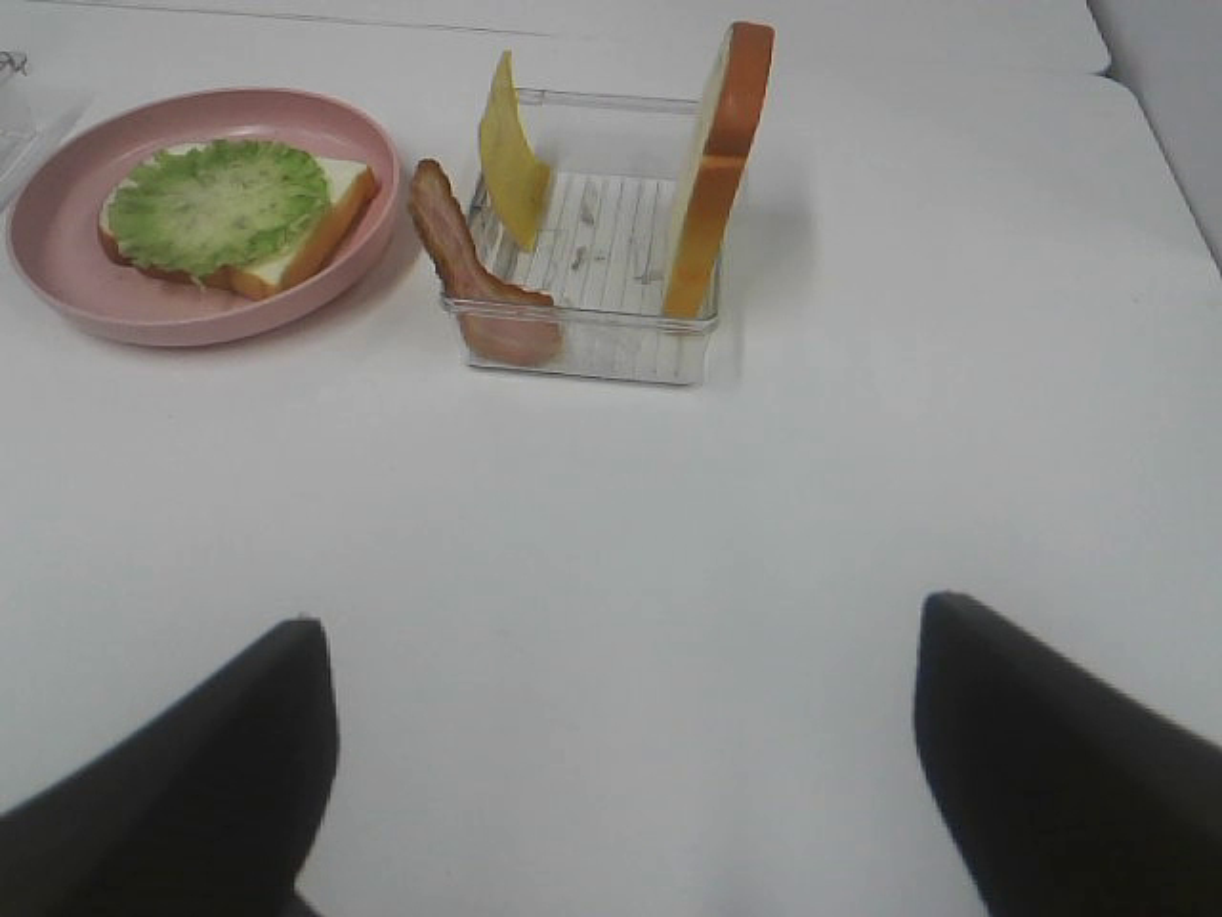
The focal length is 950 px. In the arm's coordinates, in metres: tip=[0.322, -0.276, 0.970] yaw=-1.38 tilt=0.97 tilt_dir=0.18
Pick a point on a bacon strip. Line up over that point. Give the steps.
Bacon strip: at (520, 342)
Going straight down, the gripper lands: below the image
Gap right in the image ≈ -0.034 m
Gap up in the image ≈ 0.253 m
Image right, in the arm's axes = (cos(yaw), sin(yaw)) = (cos(-1.38), sin(-1.38)) = (0.190, -0.982)
Image up, in the arm's axes = (-sin(yaw), cos(yaw)) = (0.982, 0.190)
Move = gap right × image right + gap up × image up = -0.034 × (0.190, -0.982) + 0.253 × (0.982, 0.190) = (0.242, 0.081) m
Goal = tip + move = (0.322, -0.276) + (0.242, 0.081) = (0.564, -0.195) m
Length of the move = √(0.242² + 0.081²) = 0.255 m
Lined up to begin with (within 0.02 m)? 0.255 ≥ 0.02, so no
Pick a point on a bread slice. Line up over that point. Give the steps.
Bread slice: at (736, 86)
Going straight down, the gripper lands: below the image
Gap right in the image ≈ 0.060 m
Gap up in the image ≈ 0.302 m
Image right, in the arm's axes = (cos(yaw), sin(yaw)) = (cos(-1.38), sin(-1.38)) = (0.190, -0.982)
Image up, in the arm's axes = (-sin(yaw), cos(yaw)) = (0.982, 0.190)
Move = gap right × image right + gap up × image up = 0.060 × (0.190, -0.982) + 0.302 × (0.982, 0.190) = (0.308, -0.002) m
Goal = tip + move = (0.322, -0.276) + (0.308, -0.002) = (0.630, -0.278) m
Length of the move = √(0.308² + (-0.002)²) = 0.308 m
Lined up to begin with (within 0.02 m)? 0.308 ≥ 0.02, so no
